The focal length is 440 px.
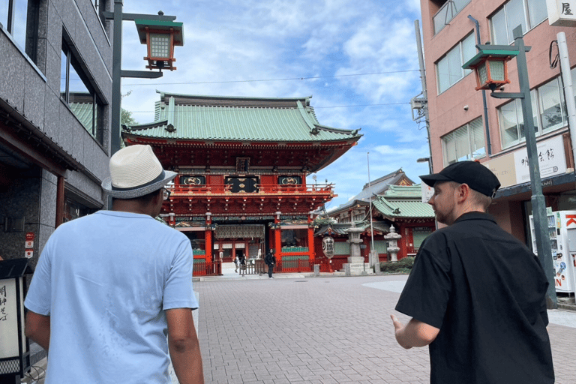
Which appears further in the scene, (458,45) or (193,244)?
(193,244)

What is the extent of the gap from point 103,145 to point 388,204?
69.5 feet

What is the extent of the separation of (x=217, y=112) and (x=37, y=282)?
2713 centimetres

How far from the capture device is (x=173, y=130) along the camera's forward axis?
24.5 meters

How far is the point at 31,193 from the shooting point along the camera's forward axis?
6.61m

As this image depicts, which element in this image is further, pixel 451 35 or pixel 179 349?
pixel 451 35

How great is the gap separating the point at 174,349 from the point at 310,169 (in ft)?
84.3

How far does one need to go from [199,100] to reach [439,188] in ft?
92.2

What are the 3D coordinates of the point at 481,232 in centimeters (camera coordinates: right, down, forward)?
(83, 18, 190)

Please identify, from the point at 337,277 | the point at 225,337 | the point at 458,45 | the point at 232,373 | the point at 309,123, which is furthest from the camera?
the point at 309,123

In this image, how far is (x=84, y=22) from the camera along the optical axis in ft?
32.0

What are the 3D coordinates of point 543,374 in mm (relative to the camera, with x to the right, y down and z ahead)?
(1080, 773, 1865)

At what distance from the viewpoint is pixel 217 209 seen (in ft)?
82.9

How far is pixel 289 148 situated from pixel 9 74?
65.8ft

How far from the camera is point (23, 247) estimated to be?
6.59 metres

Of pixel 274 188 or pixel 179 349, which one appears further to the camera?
pixel 274 188

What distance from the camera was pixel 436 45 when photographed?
1673 cm

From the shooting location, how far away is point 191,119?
2717 centimetres

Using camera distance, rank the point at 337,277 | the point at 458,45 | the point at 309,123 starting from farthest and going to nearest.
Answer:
the point at 309,123 > the point at 337,277 > the point at 458,45

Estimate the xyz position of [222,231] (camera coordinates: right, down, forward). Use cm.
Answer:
(-383, 230, 2572)

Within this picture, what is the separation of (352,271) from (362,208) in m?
9.56

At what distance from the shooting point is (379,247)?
29.1 metres

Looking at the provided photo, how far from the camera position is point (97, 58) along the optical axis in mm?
11211
